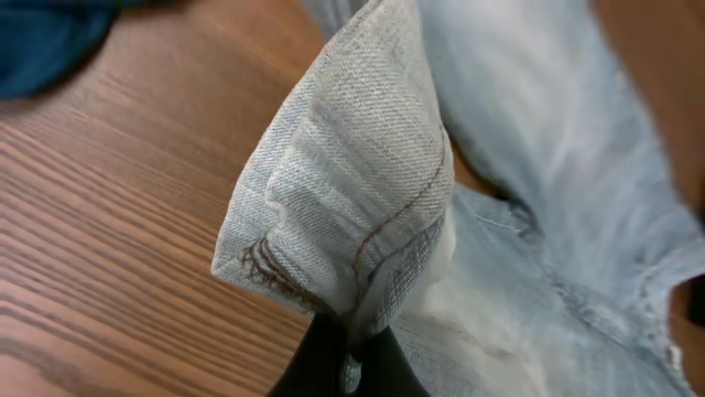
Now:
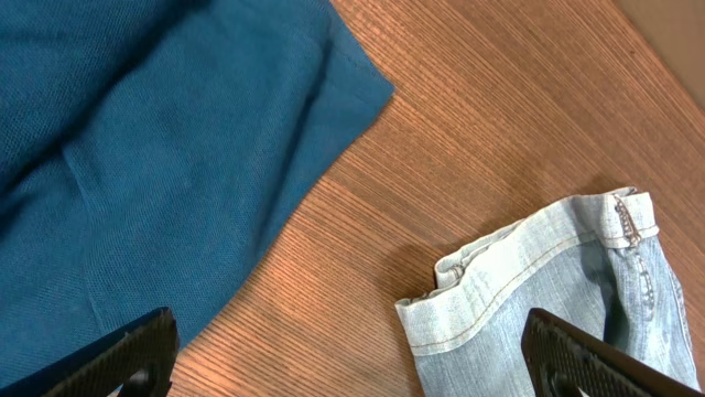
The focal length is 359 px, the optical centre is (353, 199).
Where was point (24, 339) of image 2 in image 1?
out of view
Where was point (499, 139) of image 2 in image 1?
out of view
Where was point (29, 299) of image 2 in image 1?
out of view
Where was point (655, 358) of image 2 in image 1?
[574, 80]
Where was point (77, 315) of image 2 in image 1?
out of view
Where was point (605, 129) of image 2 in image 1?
out of view
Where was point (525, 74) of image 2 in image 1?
out of view
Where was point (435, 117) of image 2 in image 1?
out of view
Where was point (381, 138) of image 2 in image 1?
out of view
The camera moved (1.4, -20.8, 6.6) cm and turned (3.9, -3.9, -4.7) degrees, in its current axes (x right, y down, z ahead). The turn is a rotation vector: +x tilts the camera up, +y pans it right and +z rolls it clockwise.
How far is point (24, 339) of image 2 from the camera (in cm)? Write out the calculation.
In image 1: out of view, so can't triangulate
Estimated depth ≈ 14.6 cm
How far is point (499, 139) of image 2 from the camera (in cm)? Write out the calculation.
In image 1: out of view, so can't triangulate
Estimated depth ≈ 25.1 cm
